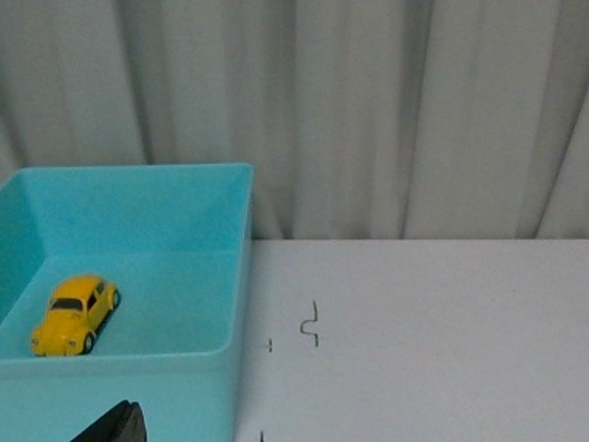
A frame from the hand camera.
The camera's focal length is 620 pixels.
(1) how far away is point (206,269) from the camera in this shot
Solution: about 0.627 m
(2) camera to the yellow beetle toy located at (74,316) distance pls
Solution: about 0.494 m
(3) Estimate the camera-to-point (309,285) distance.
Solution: about 0.629 m
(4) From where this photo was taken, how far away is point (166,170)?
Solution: about 0.602 m
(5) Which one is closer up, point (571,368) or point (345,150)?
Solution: point (571,368)
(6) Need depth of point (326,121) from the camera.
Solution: about 0.594 m
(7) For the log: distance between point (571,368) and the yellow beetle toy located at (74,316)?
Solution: about 0.409 m
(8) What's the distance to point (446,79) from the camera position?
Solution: about 0.570 m
